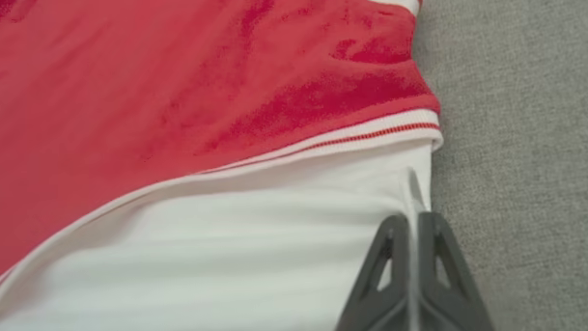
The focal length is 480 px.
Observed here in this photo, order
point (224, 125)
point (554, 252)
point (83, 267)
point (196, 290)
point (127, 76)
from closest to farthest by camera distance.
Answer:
1. point (554, 252)
2. point (196, 290)
3. point (83, 267)
4. point (224, 125)
5. point (127, 76)

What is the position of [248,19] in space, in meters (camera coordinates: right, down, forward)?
(-0.020, -0.068, 0.235)

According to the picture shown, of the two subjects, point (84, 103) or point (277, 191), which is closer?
point (277, 191)

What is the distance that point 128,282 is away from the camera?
6.27 inches

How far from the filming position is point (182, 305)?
146mm

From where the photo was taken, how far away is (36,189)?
0.22 meters

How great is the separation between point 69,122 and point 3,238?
61 millimetres

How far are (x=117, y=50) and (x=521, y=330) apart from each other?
0.23m

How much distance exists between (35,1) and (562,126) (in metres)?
0.34

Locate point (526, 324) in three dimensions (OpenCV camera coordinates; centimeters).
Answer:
(6.1, 4.2, 11.4)

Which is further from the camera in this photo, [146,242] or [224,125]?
[224,125]

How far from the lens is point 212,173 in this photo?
16.7 centimetres

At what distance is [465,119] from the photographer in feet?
0.52

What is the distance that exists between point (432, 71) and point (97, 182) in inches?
5.44

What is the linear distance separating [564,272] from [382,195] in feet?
0.18

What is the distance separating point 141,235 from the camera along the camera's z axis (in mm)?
168

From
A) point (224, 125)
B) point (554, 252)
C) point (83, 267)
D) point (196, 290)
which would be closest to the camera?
point (554, 252)

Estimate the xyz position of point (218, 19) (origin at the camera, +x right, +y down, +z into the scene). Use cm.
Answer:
(-3.4, -7.0, 24.4)

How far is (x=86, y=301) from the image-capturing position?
0.535ft

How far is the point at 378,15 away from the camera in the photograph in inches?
7.61

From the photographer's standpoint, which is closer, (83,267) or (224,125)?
(83,267)

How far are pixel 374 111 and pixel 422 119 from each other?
0.02 m

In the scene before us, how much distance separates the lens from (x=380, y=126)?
0.517 feet
